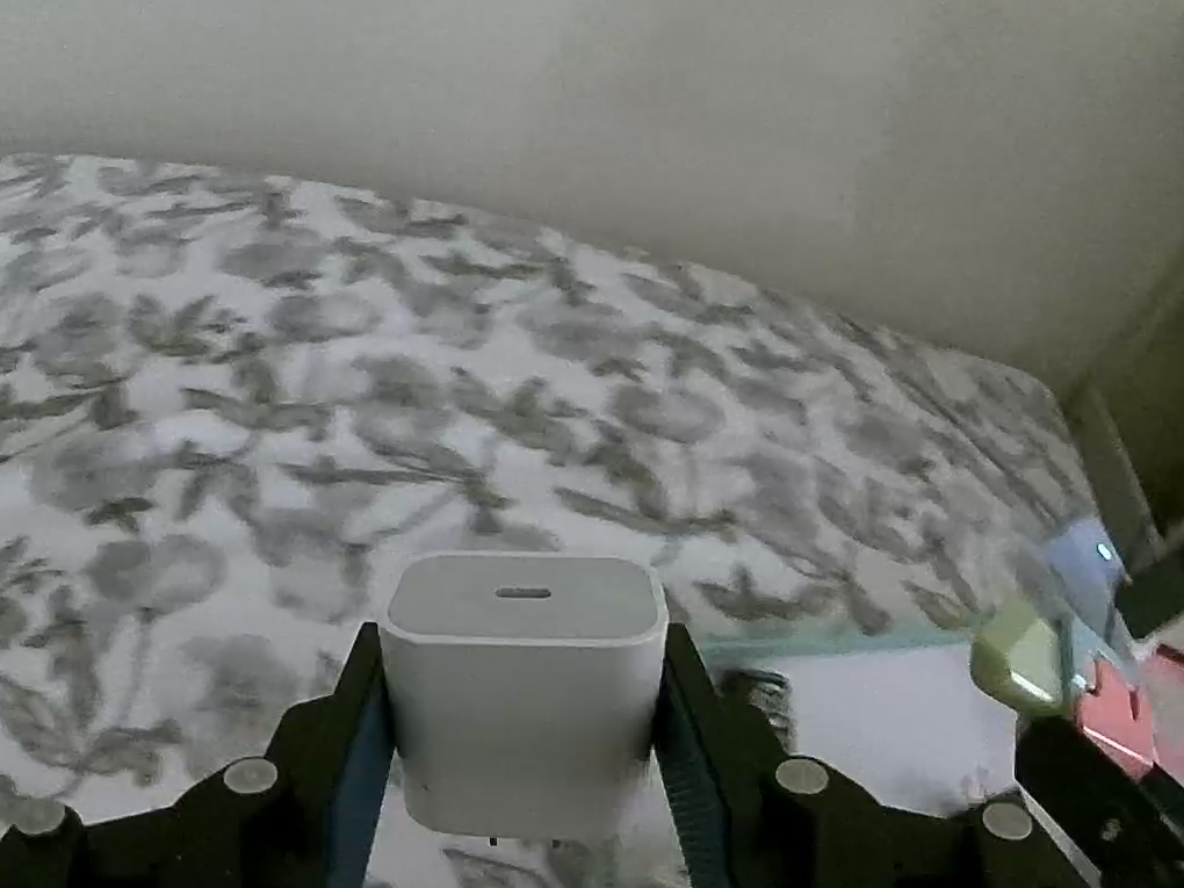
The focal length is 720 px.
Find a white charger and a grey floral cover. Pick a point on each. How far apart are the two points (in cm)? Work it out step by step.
White charger: pixel (522, 666), depth ≈ 9.6 cm
Grey floral cover: pixel (13, 477), depth ≈ 29.7 cm
Gap across the image ≈ 25.7 cm
Depth gap = 29.7 − 9.6 = 20.1 cm
Distance = √(gap across the image² + depth gap²) = √(25.7² + 20.1²) = 32.6 cm
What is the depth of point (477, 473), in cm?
36.0
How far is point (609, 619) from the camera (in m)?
0.10
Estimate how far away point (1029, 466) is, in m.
0.46
